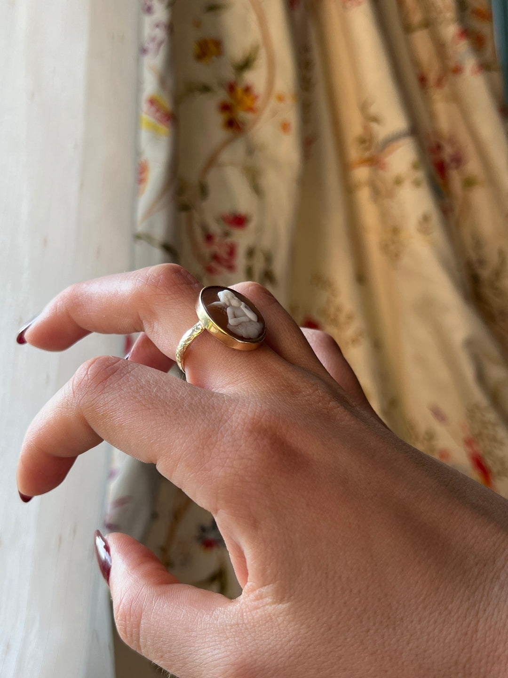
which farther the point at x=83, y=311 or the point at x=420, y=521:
The point at x=83, y=311.
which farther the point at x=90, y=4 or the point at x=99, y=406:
The point at x=90, y=4.
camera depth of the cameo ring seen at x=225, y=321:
17.9 centimeters.
